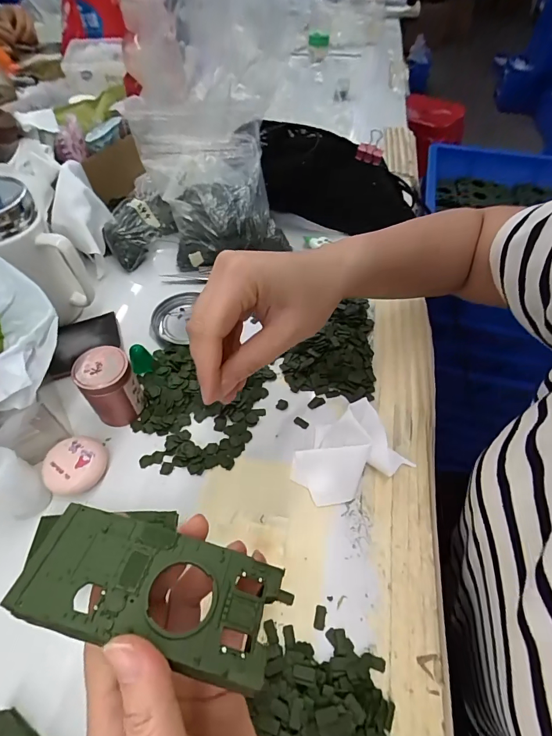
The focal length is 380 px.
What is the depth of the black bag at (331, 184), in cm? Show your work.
Edges: (261, 158), (421, 210)
Physical size ≈ 23.8 cm
Apparent size = √((421 − 261)² + (210 − 158)²) = 168 px
Depth = focal length × physical size ÷ apparent size = 380 × 23.8 ÷ 168 = 53.8 cm
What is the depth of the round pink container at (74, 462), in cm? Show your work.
Edges: (41, 466), (108, 466)
Physical size ≈ 5.6 cm
Apparent size = 108 − 41 = 67 px
Depth = focal length × physical size ÷ apparent size = 380 × 5.6 ÷ 67 = 31.8 cm
